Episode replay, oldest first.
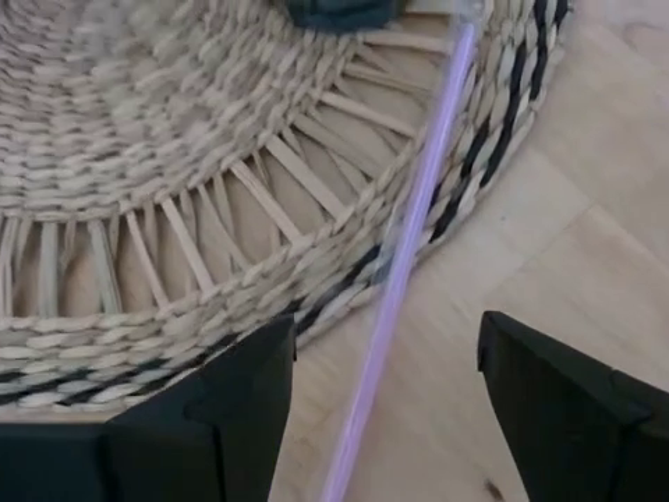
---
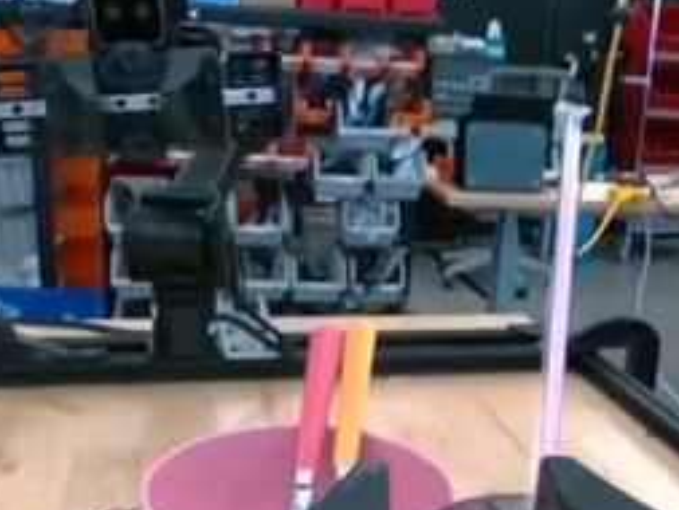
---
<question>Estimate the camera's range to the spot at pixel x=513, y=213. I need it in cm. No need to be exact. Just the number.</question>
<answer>264</answer>
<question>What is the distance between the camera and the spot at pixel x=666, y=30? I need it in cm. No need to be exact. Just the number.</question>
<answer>432</answer>
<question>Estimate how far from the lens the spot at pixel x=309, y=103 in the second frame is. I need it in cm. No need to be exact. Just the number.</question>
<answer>235</answer>
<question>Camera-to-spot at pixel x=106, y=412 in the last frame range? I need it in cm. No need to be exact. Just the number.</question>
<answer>68</answer>
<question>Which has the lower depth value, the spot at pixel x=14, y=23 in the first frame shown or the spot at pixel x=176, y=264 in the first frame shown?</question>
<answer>spot at pixel x=176, y=264 in the first frame shown</answer>
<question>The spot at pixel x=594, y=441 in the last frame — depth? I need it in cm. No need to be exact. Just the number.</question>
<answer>65</answer>
